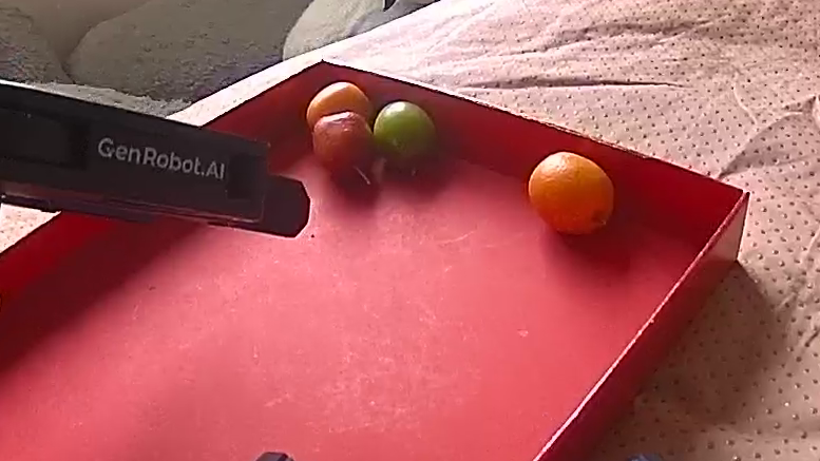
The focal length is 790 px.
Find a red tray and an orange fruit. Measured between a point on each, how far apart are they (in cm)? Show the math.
Red tray: pixel (438, 354), depth: about 28.2 cm
Orange fruit: pixel (572, 193), depth: about 31.0 cm
Gap in the image plane: about 8.0 cm
Depth gap = 31.0 - 28.2 = 2.8 cm
Distance = sqrt(gap in the image plane^2 + depth gap^2) = sqrt(8.0^2 + 2.8^2) = 8.5 cm
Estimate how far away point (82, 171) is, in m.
0.150
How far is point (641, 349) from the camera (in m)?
0.239
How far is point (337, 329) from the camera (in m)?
0.296
